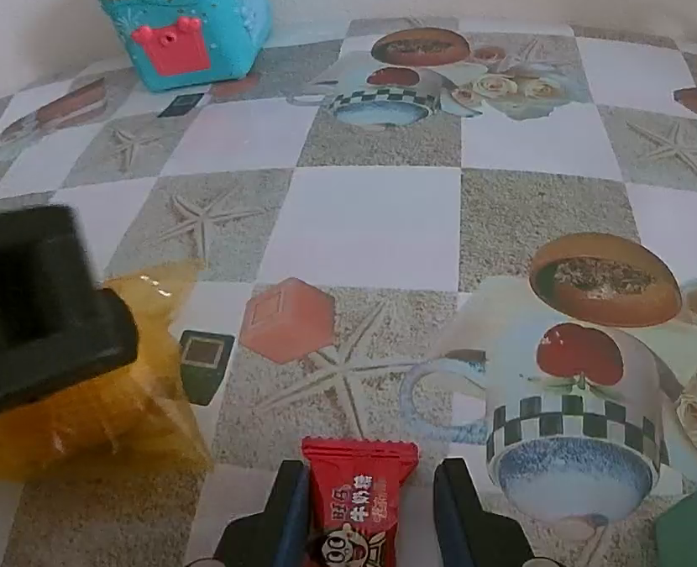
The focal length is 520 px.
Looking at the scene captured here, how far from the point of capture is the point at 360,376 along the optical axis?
0.475 feet

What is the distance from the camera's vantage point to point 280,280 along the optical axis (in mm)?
171

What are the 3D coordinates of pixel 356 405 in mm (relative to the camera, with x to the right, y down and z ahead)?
(2, 33, 139)

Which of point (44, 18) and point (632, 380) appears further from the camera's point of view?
point (44, 18)

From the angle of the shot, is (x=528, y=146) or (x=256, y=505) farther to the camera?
(x=528, y=146)

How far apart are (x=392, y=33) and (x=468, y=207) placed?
15.4cm

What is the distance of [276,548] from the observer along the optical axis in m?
0.080

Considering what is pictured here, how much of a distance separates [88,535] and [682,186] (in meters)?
0.247

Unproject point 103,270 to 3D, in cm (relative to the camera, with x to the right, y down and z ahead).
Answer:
(-9.7, -0.7, 18.9)

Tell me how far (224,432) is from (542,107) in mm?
193

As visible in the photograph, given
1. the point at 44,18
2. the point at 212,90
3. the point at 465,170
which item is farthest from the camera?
the point at 44,18

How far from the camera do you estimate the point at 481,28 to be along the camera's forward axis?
0.264 m

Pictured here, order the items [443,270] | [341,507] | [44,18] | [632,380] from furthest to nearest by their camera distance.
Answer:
[44,18] > [443,270] > [632,380] > [341,507]

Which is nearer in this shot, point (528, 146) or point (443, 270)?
point (443, 270)

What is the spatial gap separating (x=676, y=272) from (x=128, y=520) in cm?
19.1

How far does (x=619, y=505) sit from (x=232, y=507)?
10.2 cm

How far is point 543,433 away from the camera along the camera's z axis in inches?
4.96

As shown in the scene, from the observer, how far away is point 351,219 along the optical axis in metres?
0.185

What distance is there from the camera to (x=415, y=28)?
0.277m

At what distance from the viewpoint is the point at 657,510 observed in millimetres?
107

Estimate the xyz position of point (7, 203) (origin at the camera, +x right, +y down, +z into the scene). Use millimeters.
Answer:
(-189, -49, 240)

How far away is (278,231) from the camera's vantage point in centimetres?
18.6

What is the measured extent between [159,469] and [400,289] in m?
0.092
